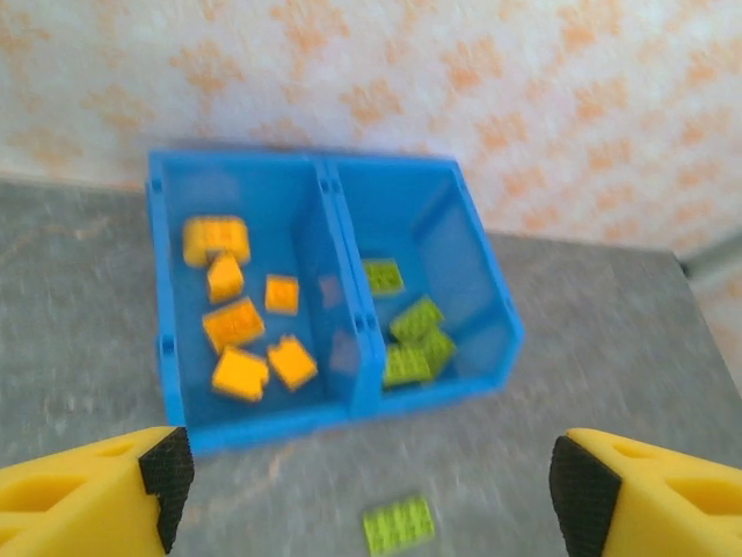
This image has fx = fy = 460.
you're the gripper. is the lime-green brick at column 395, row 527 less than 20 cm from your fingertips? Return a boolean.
false
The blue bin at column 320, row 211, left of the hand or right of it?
Left.
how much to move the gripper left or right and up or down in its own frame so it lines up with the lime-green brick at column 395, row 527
2.3 cm right, 30.2 cm down.
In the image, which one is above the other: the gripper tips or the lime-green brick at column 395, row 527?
The gripper tips.
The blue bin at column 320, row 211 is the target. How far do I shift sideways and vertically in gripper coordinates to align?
4.7 cm left, 5.4 cm down.
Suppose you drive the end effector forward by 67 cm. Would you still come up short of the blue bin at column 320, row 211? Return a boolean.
false
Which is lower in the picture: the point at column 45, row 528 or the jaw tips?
The point at column 45, row 528.
